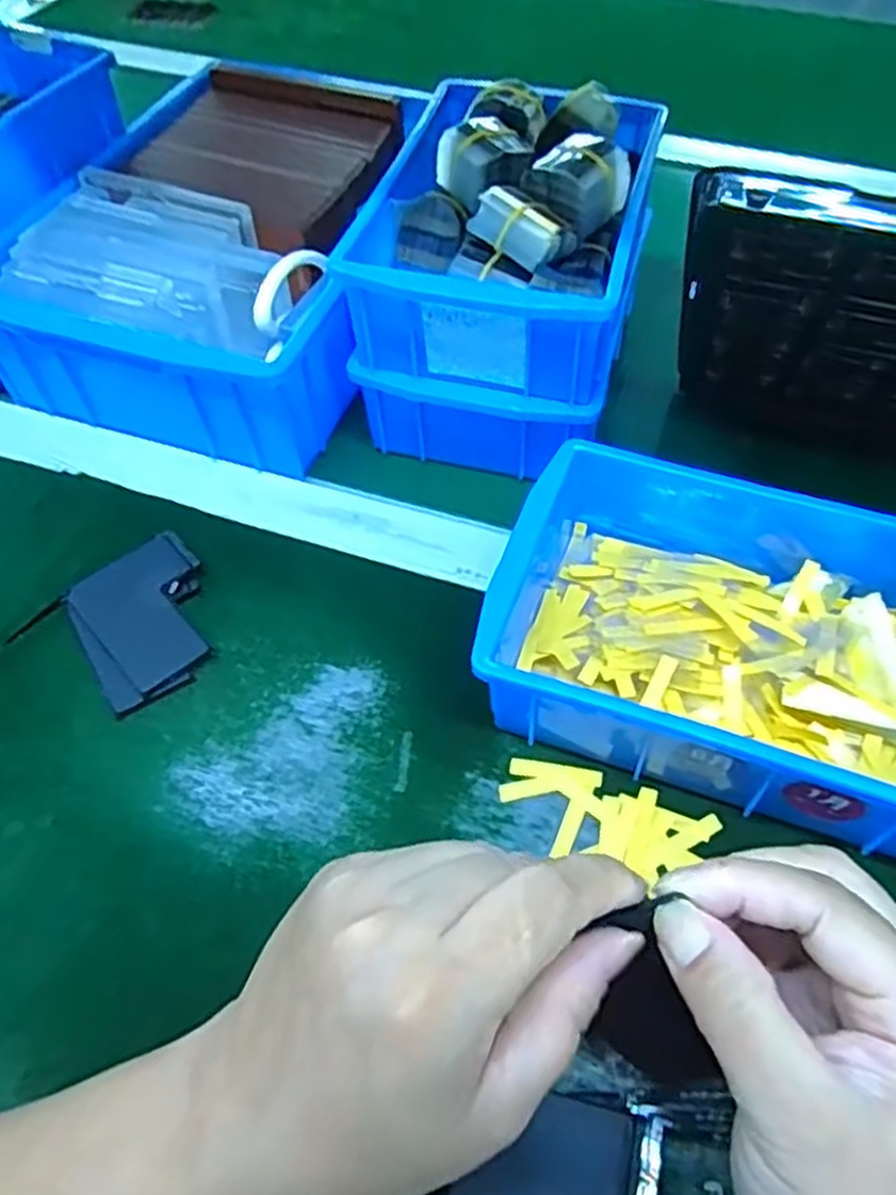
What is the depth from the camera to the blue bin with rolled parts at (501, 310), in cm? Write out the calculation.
Edges: (478, 80), (418, 376)
Actual size across the line of sight: about 15.9 cm
Apparent size = sqrt((478 - 418)^2 + (376 - 80)^2) = 302 px
Focal length: about 820 px
Depth = focal length * actual size / apparent size = 820 * 15.9 / 302 = 43.2 cm
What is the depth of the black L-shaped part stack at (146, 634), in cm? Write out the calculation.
Edges: (74, 629), (200, 563)
Actual size across the line of sight: about 6.8 cm
Apparent size = sqrt((200 - 74)^2 + (629 - 563)^2) = 142 px
Depth = focal length * actual size / apparent size = 820 * 6.8 / 142 = 39.3 cm
